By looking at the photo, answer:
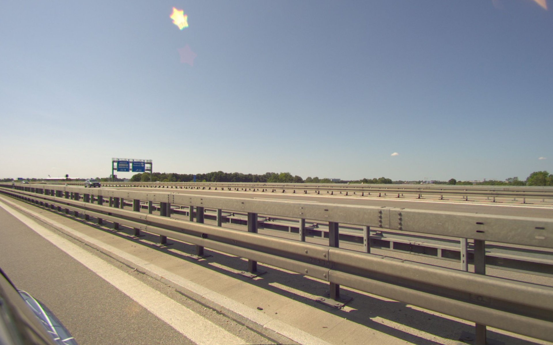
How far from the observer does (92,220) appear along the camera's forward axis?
9.36m

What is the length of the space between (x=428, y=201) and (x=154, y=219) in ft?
51.3

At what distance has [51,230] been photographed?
816 cm

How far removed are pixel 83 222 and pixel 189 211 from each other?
3.71 meters

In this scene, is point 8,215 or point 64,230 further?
point 8,215

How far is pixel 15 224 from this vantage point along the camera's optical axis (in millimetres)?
9452

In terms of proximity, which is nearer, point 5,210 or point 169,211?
point 169,211

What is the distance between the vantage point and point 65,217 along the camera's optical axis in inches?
409

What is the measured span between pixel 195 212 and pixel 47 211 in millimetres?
8456

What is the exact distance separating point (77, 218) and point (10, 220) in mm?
2950

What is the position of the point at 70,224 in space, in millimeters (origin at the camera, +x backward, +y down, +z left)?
(-8698, 1559, 6106)

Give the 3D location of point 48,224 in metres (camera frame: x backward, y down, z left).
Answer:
(-8.96, 1.62, 6.97)

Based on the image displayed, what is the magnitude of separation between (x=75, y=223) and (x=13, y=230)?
153 cm

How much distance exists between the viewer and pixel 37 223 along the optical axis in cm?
936

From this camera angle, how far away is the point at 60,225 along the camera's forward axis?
850 centimetres

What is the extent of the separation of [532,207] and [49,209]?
2280 centimetres

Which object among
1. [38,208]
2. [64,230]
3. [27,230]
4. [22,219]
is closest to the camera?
[64,230]

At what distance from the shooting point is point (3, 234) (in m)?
7.60

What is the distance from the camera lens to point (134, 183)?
56008mm

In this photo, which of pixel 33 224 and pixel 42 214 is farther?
pixel 42 214

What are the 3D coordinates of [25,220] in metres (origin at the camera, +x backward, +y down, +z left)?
(-10.16, 1.70, 8.74)

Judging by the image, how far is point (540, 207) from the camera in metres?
14.3

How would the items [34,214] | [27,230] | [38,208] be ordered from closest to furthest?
[27,230], [34,214], [38,208]
